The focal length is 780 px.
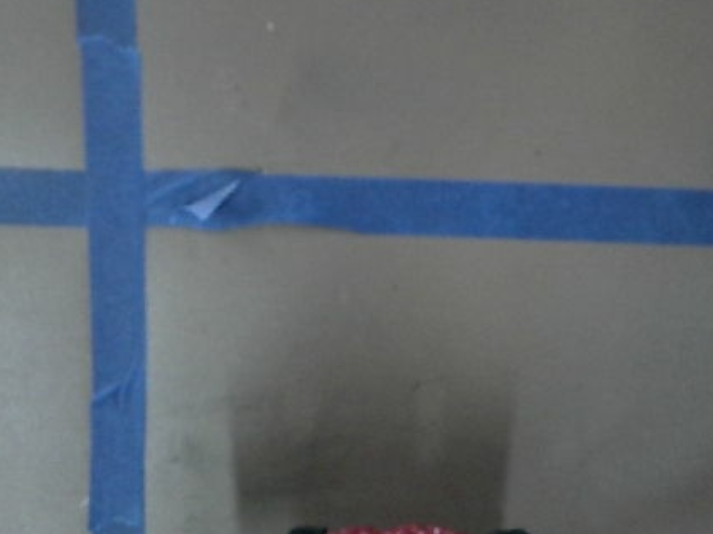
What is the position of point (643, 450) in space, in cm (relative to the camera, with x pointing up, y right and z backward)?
(-3.5, 5.4, -14.7)

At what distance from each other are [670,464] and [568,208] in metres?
0.053

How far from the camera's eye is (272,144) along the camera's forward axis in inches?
5.37

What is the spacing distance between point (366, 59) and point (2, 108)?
6.3 cm

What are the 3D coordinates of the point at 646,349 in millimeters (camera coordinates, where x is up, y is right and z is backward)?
(-15, 53, -144)

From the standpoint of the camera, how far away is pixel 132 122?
0.444 ft

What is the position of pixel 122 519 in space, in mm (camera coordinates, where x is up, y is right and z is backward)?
(-48, -45, -148)

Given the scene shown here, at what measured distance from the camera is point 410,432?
0.479ft

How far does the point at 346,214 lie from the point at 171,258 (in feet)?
0.106

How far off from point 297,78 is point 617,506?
0.100 metres

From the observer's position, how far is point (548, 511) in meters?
0.149

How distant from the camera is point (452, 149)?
13.7cm

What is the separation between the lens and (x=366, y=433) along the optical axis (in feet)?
0.479

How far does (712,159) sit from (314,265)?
7.2cm

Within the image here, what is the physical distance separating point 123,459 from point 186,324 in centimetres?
2.9

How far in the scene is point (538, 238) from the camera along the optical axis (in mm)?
140

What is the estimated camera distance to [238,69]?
0.440 ft

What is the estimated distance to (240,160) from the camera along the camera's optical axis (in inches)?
5.39
